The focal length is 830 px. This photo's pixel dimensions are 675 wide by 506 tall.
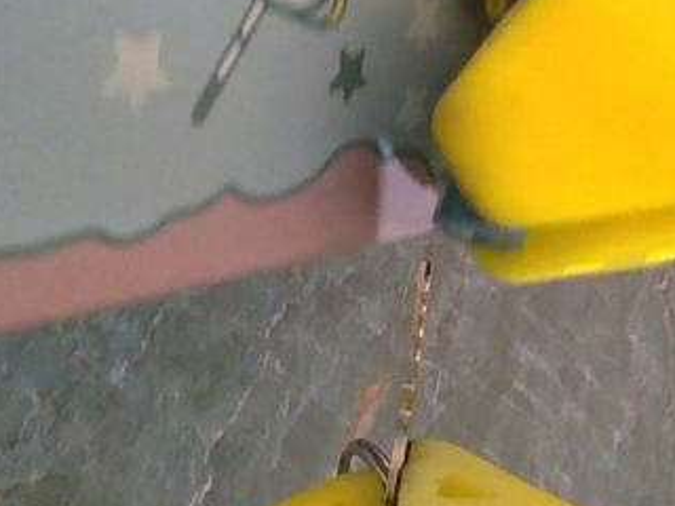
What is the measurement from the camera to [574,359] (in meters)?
0.274

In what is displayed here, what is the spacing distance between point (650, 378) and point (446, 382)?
102 millimetres

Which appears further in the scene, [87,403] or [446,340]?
[446,340]

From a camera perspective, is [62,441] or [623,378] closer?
[62,441]

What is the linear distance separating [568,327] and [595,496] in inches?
2.17

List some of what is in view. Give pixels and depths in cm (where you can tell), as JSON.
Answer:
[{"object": "key", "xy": [420, 310]}, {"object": "padlock", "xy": [446, 220], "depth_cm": 9.9}]

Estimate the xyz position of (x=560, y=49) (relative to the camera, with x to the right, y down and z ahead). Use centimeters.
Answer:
(2.3, -2.1, 8.1)

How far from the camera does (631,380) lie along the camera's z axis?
288 millimetres

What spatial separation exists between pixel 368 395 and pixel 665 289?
165mm

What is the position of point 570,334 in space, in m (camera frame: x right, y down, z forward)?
(0.079, 0.027, 0.278)

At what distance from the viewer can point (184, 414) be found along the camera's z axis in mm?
185

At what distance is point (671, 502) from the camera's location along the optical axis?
273mm

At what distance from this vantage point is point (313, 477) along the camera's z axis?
198mm

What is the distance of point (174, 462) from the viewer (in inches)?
7.08

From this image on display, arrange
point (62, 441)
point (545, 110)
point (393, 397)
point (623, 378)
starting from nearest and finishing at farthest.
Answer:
point (545, 110)
point (62, 441)
point (393, 397)
point (623, 378)

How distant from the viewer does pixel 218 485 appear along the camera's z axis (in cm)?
18.3

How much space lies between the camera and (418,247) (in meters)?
0.251
